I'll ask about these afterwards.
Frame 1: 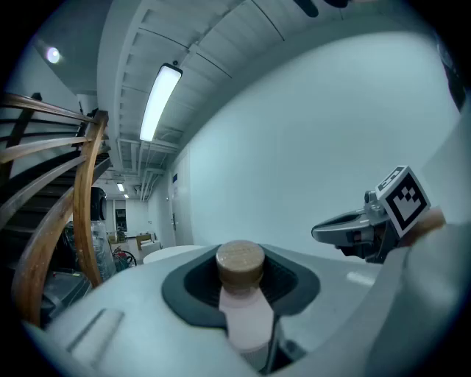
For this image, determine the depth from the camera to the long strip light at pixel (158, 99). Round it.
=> about 73 cm
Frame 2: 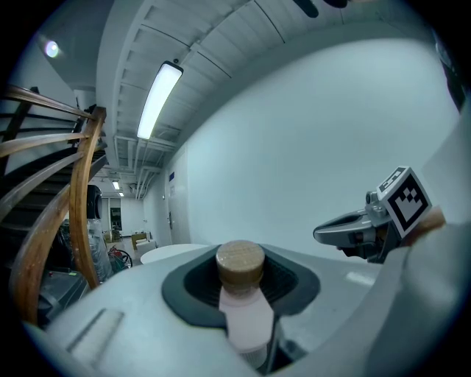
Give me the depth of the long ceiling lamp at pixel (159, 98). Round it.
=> about 74 cm
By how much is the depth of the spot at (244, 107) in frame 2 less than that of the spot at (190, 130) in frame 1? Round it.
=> 65 cm
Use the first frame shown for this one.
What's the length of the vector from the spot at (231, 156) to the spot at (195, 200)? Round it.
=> about 69 cm
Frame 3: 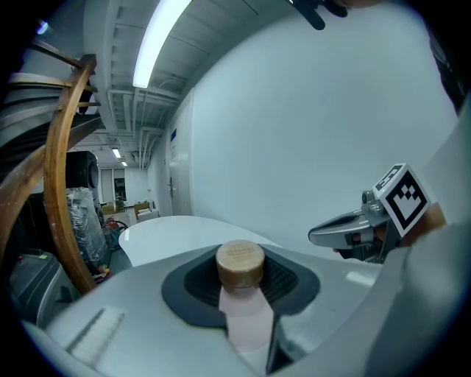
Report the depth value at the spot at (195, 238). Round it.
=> about 50 cm
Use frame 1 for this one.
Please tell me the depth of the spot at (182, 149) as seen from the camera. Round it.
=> about 157 cm
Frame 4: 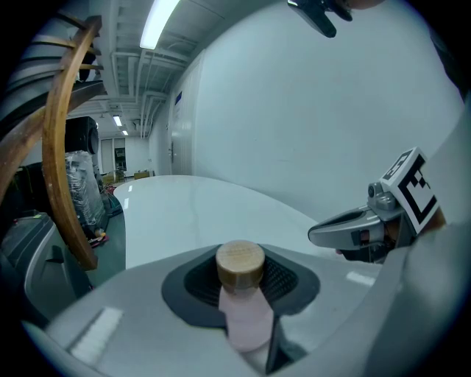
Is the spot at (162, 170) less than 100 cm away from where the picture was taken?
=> no
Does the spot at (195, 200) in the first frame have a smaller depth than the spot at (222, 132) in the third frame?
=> no
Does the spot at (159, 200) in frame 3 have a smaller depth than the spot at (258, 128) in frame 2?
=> no
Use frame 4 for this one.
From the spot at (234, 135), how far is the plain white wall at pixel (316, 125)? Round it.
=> about 41 cm
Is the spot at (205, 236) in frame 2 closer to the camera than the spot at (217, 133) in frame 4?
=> no
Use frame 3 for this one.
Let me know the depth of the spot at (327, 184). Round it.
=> about 33 cm
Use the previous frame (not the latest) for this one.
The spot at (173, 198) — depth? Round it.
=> about 155 cm
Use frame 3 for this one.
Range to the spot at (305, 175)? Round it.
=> about 38 cm
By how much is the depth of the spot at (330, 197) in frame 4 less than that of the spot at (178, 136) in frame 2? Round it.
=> 133 cm
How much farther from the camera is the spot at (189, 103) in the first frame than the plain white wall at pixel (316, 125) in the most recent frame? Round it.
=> 85 cm
